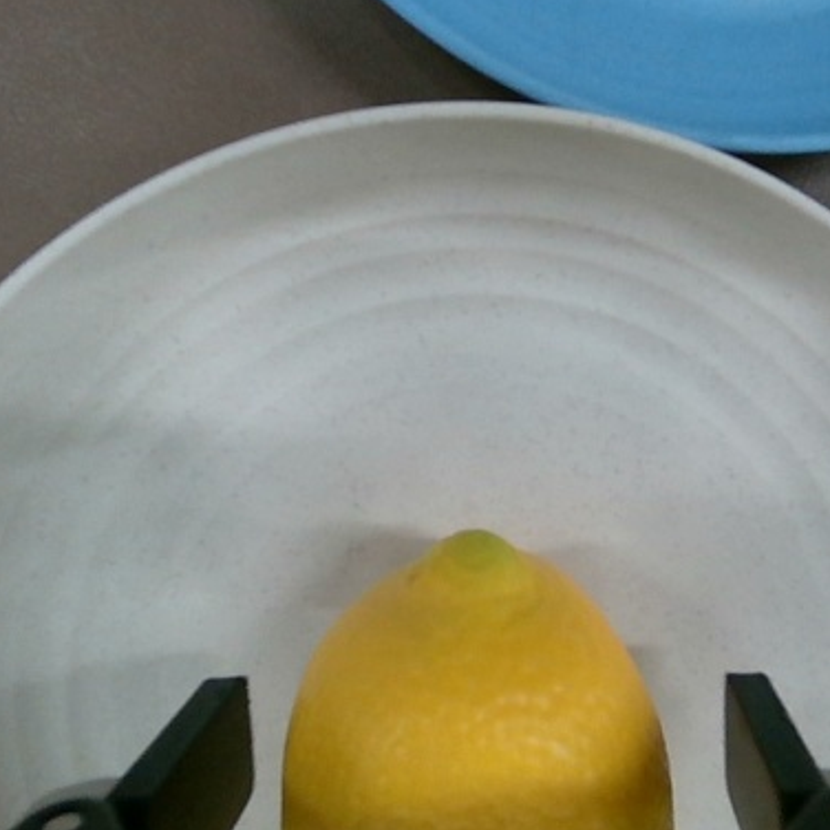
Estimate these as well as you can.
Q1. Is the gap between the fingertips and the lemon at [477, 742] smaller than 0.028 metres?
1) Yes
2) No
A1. 2

